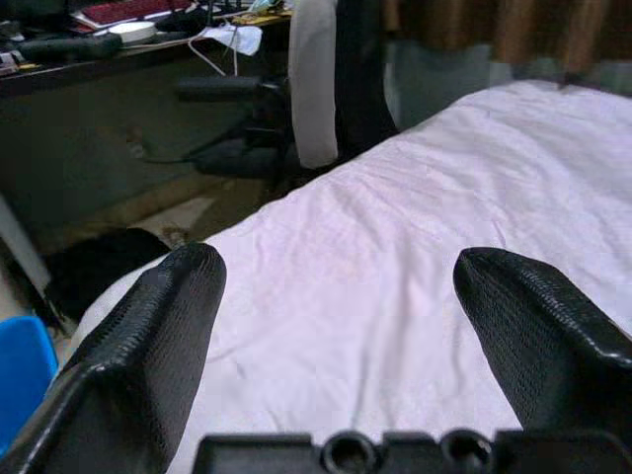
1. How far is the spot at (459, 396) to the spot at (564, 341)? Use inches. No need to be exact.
About 12 inches.
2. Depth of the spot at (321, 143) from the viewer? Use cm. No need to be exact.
Roughly 72 centimeters from the viewpoint.
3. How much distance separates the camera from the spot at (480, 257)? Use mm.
Its depth is about 97 millimeters.
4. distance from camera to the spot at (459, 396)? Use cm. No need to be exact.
Roughly 33 centimeters from the viewpoint.
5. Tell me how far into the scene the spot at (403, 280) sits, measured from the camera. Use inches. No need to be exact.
It's roughly 17 inches from the lens.
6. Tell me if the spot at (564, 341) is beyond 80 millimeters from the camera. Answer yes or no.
No
